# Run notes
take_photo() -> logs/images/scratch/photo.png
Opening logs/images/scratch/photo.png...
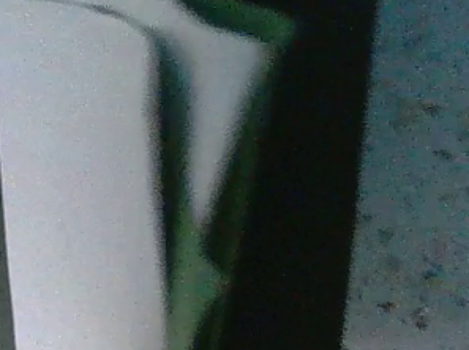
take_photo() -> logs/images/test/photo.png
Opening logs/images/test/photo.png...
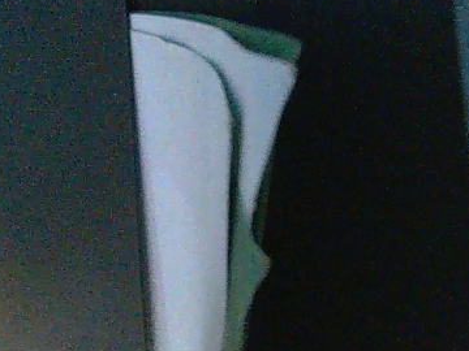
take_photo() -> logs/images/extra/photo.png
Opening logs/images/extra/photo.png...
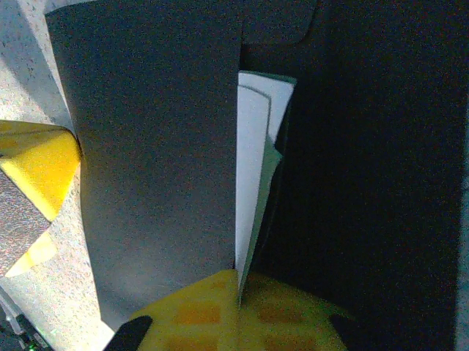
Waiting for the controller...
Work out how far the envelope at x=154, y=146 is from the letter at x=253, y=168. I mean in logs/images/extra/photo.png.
Straight line: 4.7 cm.
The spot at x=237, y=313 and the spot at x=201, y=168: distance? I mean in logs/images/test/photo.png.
approx 2.1 cm
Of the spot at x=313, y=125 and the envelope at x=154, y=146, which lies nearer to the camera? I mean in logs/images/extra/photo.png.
The spot at x=313, y=125 is the nearer one.
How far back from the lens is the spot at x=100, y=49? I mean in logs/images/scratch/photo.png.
It's 7.7 cm away.
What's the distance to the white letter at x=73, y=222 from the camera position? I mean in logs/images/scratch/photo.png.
Approximately 9.5 cm.
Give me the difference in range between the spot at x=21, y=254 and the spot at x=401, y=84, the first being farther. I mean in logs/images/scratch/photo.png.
My estimate is 2.9 cm.
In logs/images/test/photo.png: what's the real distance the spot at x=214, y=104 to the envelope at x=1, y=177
Just about 5.9 cm.
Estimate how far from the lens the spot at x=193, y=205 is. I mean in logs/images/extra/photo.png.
It's roughly 10.0 cm from the lens.
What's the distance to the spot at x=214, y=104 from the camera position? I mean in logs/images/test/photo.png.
Roughly 6.9 cm from the viewpoint.
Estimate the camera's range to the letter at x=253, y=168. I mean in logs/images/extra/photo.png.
Close to 7.0 cm.
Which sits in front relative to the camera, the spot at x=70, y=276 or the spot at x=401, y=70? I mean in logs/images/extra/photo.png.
It's the spot at x=401, y=70.
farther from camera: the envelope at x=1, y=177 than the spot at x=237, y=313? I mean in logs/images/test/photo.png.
Yes.
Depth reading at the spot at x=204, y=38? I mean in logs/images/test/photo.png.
Roughly 6.8 cm from the viewpoint.
